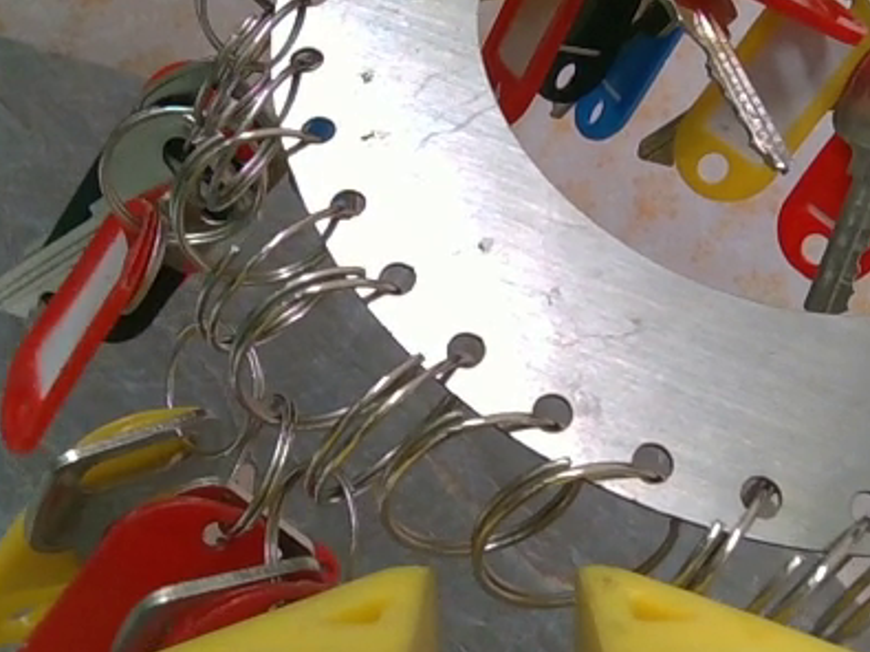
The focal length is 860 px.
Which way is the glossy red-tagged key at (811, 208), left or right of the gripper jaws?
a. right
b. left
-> a.
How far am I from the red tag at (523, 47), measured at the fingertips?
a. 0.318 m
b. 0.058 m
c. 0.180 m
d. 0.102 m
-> d.
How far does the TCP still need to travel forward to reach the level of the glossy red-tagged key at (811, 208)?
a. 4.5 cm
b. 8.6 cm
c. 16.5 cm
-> b.
